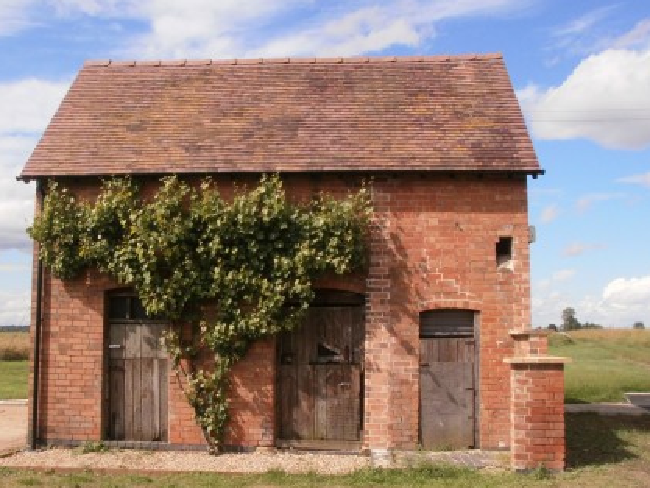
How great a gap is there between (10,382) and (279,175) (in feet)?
56.7

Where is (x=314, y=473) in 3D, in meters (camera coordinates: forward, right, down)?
(10.31, -0.15, 3.11)

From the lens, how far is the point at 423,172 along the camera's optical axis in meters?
12.3

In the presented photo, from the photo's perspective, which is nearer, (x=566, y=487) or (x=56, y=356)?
(x=566, y=487)

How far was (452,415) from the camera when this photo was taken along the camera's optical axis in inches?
470

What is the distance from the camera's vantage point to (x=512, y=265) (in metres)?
12.1

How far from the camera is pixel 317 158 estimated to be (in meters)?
12.5

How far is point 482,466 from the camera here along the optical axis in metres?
10.5

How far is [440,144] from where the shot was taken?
41.7 feet

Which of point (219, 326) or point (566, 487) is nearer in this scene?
point (566, 487)

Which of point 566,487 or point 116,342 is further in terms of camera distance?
point 116,342

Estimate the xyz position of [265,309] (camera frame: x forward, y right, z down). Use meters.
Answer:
(11.67, -0.92, 1.01)

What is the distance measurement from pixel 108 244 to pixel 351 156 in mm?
4189

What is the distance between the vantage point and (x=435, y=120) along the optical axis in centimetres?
1330

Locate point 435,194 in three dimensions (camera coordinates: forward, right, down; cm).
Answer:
(1239, 178, -81)

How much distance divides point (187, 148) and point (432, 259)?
4515 millimetres

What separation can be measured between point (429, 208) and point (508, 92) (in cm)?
306

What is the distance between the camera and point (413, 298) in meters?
12.1

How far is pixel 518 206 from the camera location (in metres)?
12.3

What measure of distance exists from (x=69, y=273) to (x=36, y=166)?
200cm

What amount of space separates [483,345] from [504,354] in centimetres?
34
